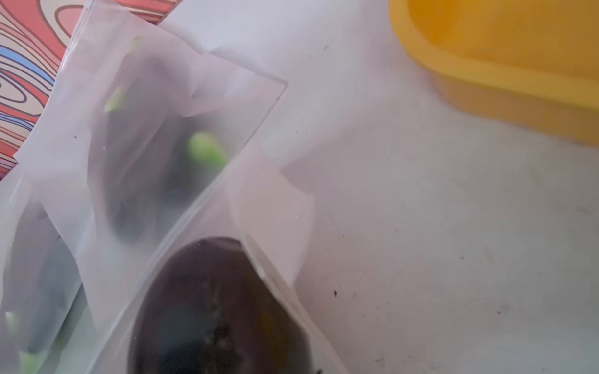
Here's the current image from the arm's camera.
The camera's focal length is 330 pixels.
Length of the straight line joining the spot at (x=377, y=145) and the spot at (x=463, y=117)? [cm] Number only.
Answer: 5
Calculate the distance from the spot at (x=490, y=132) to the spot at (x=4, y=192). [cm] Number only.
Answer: 72
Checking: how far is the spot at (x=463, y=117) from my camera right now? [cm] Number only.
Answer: 21
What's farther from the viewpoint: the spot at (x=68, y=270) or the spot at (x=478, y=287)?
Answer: spot at (x=68, y=270)
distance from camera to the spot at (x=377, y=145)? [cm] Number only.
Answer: 23
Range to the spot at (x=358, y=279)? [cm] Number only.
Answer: 21
